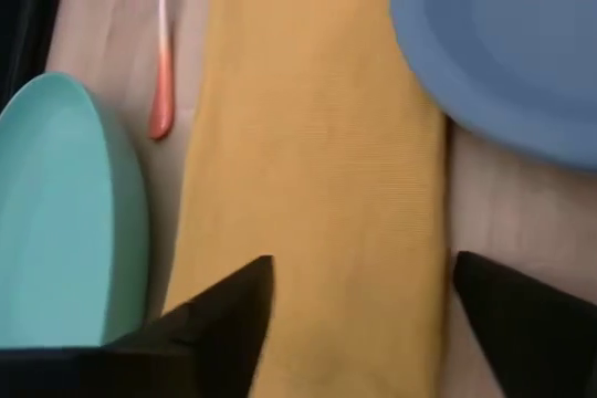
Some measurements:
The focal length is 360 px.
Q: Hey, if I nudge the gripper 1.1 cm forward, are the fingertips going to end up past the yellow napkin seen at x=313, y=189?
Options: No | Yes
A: No
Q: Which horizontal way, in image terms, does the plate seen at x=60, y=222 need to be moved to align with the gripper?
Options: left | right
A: right
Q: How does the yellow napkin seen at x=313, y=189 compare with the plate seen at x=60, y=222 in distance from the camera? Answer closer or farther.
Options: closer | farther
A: closer
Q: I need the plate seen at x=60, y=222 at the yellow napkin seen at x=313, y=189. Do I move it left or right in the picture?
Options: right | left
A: right
